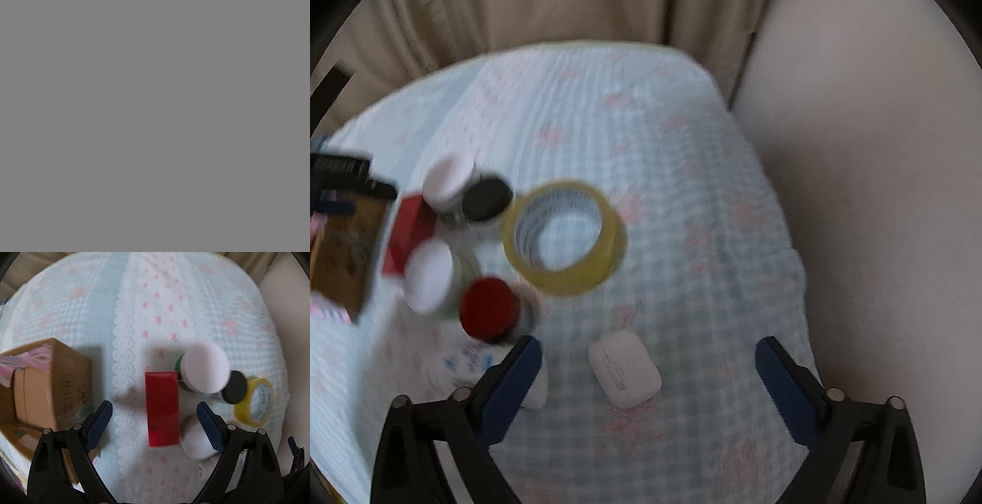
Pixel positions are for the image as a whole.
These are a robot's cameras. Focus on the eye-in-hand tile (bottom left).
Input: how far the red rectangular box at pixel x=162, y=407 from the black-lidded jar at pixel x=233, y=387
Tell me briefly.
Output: Straight line: 100 millimetres.
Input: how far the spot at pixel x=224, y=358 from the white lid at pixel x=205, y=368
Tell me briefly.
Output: Straight line: 32 millimetres.
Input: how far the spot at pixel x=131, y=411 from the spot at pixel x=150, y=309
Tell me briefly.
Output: Straight line: 164 millimetres.
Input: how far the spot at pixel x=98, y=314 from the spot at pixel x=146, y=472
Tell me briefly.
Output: Straight line: 275 millimetres.
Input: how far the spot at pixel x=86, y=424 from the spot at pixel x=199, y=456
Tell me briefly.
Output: Straight line: 156 millimetres.
